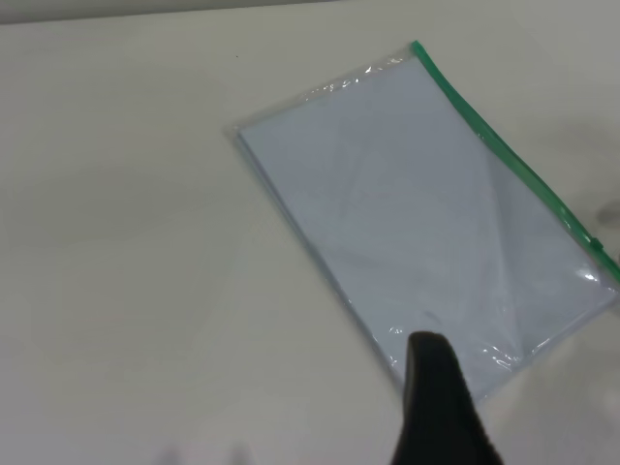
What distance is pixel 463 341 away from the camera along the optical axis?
508 mm

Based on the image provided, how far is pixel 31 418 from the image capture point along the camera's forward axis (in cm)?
41.4

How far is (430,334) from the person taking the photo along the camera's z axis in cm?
50.3

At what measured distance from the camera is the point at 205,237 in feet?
1.623

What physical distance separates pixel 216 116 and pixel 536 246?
322mm

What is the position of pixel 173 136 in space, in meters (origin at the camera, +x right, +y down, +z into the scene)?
(-0.126, -0.092, 0.525)

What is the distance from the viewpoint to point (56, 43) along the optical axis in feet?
1.760

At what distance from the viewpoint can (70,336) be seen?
0.441 m

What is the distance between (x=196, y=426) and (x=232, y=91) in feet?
0.990

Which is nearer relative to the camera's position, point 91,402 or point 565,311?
point 91,402

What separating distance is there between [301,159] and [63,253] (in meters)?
0.217

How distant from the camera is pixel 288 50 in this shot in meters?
0.591

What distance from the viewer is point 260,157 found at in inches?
21.06

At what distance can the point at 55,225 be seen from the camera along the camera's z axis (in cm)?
47.1

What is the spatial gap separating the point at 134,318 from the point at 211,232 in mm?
93

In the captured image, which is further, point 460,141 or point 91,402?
point 460,141

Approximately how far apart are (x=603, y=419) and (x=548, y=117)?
1.017 ft

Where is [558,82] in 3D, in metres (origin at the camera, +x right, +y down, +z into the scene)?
(0.266, -0.173, 0.659)

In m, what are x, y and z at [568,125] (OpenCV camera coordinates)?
(0.267, -0.122, 0.637)

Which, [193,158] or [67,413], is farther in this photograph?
[193,158]

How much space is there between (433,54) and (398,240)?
226 millimetres
